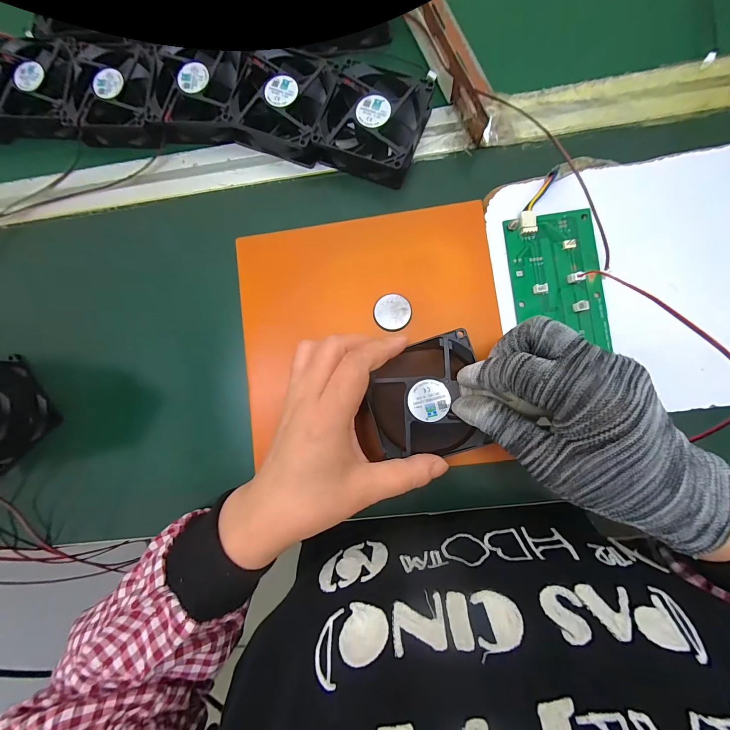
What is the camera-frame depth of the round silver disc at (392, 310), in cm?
24.7
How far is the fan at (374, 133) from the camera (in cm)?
27.0
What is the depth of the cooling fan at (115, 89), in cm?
29.5
